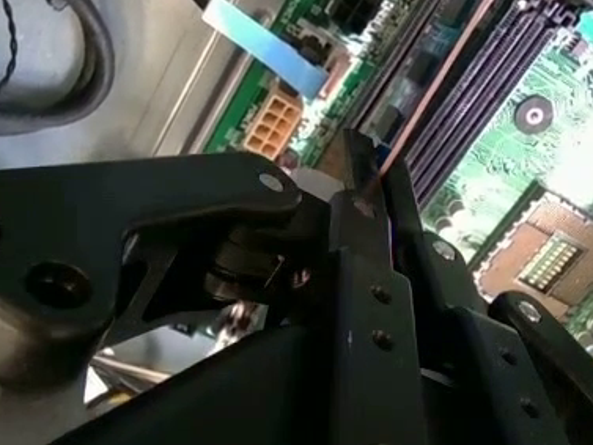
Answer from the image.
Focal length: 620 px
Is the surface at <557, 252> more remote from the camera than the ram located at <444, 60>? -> Yes
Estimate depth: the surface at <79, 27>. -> Roughly 18.9 centimeters
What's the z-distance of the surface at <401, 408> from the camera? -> Roughly 7.3 centimeters
